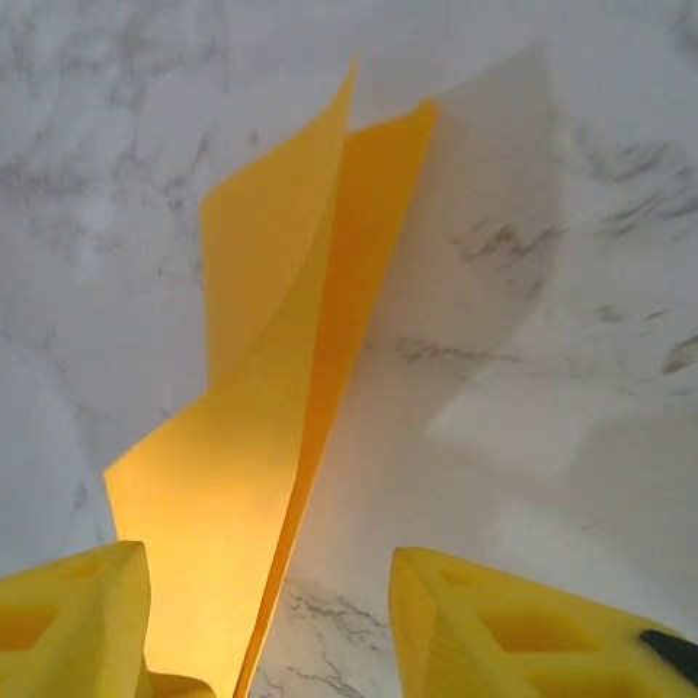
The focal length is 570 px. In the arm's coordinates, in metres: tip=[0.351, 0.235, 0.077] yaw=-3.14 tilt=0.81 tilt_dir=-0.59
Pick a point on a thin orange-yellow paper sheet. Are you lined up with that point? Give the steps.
Thin orange-yellow paper sheet: at (301, 226)
Spot straight below the gripper: (442, 498)
Error right in the image ≈ -0.037 m
Error up in the image ≈ 0.070 m
Image right, in the arm's axes = (cos(yaw), sin(yaw)) = (cos(-3.14), sin(-3.14)) = (-1.000, -0.002)
Image up, in the arm's axes = (-sin(yaw), cos(yaw)) = (0.002, -1.000)
Move = error right × image right + error up × image up = -0.037 × (-1.000, -0.002) + 0.070 × (0.002, -1.000) = (0.037, -0.070) m
Goal = tip + move = (0.351, 0.235) + (0.037, -0.070) = (0.388, 0.165) m
Distance to move = √(0.037² + (-0.070)²) = 0.079 m
Lined up (within 0.02 m)? 0.079 ≥ 0.02, so no
